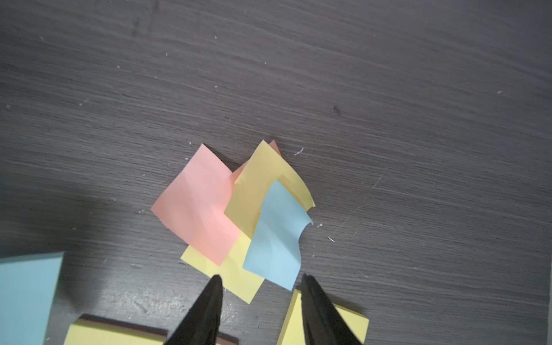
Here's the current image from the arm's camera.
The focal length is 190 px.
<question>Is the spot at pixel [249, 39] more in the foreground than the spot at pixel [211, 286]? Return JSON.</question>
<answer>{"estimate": false}</answer>
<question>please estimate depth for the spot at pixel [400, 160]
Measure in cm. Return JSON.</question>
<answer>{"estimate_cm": 21.1}</answer>
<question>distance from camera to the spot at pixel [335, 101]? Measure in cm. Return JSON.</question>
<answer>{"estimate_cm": 20.6}</answer>
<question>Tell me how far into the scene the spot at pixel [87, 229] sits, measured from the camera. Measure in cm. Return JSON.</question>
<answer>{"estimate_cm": 16.8}</answer>
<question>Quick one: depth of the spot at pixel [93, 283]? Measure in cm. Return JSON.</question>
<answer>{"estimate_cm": 16.6}</answer>
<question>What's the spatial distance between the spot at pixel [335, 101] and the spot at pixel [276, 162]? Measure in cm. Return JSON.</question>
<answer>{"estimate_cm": 9.5}</answer>
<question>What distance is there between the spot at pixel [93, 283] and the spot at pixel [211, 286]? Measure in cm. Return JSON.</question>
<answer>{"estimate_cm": 15.6}</answer>
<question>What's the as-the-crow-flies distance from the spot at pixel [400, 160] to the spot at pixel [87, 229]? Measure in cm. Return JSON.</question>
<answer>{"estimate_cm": 31.2}</answer>
